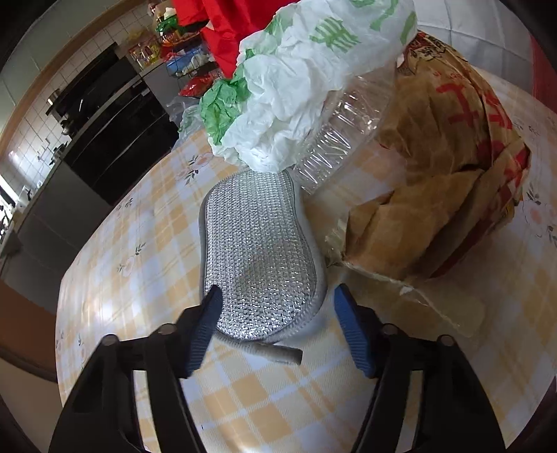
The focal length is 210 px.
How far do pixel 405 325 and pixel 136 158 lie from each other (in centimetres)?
190.9

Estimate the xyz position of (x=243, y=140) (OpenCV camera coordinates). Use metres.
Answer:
(-0.022, -0.059, 0.130)

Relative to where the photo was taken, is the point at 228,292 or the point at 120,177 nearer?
the point at 228,292

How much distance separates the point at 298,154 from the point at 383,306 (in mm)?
112

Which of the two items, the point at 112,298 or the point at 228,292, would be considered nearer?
the point at 228,292

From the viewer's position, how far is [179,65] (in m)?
0.792

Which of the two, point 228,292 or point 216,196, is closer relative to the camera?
point 228,292

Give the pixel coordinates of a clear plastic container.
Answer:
(341, 139)

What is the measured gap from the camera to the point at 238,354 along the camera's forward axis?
0.408 ft

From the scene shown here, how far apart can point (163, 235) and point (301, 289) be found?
7.21 inches

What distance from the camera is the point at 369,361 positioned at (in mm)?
63

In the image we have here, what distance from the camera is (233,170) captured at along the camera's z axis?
239mm

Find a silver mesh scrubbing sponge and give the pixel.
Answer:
(258, 244)

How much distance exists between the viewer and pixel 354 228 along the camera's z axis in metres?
0.096

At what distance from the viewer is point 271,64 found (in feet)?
0.284

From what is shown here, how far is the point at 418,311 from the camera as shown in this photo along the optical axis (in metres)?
0.100

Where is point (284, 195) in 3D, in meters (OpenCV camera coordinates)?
(0.005, -0.026, 0.157)

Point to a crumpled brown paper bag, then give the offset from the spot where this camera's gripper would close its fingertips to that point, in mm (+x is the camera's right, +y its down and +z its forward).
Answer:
[453, 181], offset (80, -57, -59)

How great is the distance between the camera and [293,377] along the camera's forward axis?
0.106m

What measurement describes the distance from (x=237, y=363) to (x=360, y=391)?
80mm
